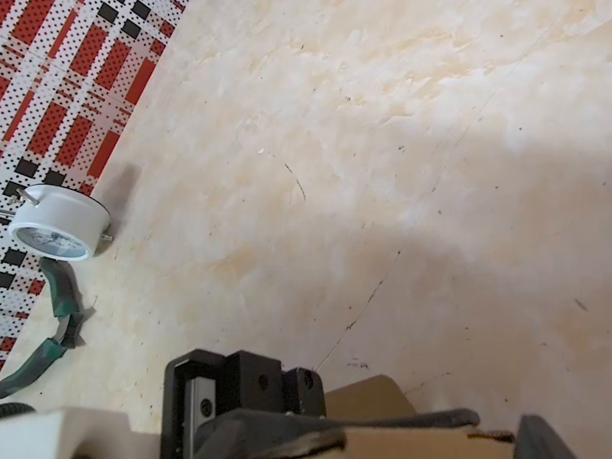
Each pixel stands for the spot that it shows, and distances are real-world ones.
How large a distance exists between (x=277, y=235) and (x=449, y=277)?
155 millimetres

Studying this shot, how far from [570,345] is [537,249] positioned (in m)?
0.05

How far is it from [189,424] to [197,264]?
25.7 cm

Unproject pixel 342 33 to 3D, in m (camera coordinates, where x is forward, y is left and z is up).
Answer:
(0.384, -0.035, 0.161)

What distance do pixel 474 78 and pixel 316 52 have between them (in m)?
0.17

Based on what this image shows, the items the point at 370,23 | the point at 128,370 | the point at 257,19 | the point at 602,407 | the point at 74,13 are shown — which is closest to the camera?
the point at 602,407

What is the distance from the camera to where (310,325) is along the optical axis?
1.013 ft

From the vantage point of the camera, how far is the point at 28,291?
706mm

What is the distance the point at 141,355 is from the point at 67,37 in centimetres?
43.7

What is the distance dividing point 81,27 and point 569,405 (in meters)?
0.70

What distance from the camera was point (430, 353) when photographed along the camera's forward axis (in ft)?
0.79

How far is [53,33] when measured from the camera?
0.64 meters

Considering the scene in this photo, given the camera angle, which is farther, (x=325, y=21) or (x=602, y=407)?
(x=325, y=21)

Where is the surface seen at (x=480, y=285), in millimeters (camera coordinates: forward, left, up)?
(231, -95, -28)

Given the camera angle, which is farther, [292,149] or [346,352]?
[292,149]

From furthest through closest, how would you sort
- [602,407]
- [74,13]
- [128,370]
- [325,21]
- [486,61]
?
1. [74,13]
2. [128,370]
3. [325,21]
4. [486,61]
5. [602,407]

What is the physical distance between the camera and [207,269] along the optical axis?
413 millimetres

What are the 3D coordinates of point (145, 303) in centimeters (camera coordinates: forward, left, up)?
(46.6, 14.8, -6.5)

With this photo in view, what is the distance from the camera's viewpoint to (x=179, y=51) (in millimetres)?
617

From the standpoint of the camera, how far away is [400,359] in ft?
0.83

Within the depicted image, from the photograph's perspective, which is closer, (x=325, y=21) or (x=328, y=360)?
(x=328, y=360)

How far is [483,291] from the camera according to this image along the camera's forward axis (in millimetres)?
229

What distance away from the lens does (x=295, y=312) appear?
32.2 cm
